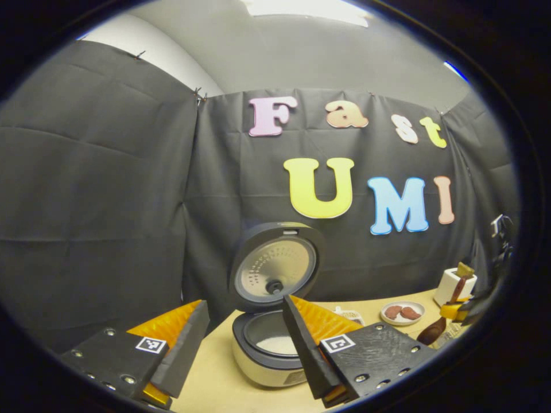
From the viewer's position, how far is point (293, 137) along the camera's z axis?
0.91 metres

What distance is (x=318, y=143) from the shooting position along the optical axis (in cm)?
89.4

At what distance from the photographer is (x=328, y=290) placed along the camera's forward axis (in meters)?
0.78

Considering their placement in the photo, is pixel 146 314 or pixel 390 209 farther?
pixel 390 209

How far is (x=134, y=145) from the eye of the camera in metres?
0.58

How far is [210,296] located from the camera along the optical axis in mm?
828

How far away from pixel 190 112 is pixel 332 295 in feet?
4.76

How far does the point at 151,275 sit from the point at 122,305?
0.719 feet

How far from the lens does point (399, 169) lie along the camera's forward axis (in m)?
0.82

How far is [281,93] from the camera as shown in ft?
3.25

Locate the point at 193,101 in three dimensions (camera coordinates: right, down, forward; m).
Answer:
(-0.530, -0.833, 0.977)

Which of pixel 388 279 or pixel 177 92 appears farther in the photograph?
pixel 177 92

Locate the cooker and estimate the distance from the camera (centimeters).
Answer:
(274, 344), 31.6 centimeters

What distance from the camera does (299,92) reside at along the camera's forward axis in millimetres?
982

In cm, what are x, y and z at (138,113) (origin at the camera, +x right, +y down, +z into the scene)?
(-62.0, -51.6, 57.4)

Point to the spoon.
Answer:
[434, 331]

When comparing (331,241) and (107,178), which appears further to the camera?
(331,241)

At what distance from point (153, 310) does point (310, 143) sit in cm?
122.2

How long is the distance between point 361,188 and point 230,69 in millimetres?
2550
